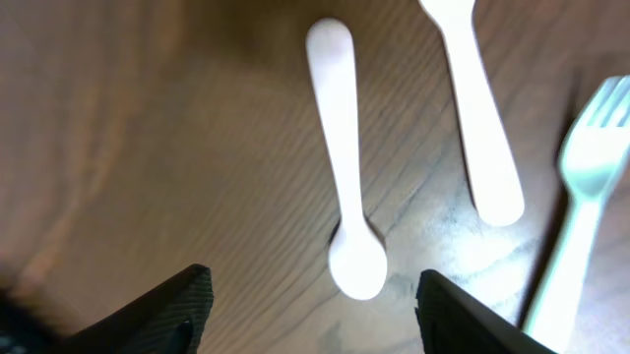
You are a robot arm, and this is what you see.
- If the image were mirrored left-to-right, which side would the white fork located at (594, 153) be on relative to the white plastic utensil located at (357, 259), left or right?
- left
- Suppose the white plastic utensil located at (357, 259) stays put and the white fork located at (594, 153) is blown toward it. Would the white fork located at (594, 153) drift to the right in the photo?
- no
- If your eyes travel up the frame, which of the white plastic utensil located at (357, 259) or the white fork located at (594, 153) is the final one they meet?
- the white fork
